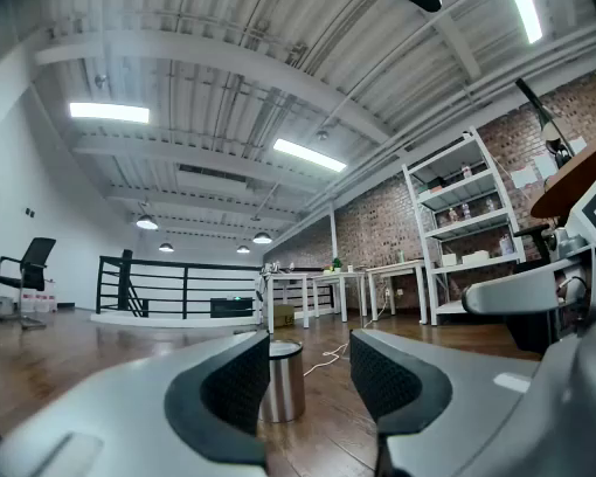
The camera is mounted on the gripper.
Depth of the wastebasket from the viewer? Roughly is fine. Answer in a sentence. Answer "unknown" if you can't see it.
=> The camera is 0.5m from the wastebasket.
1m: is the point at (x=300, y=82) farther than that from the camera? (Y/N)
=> Y
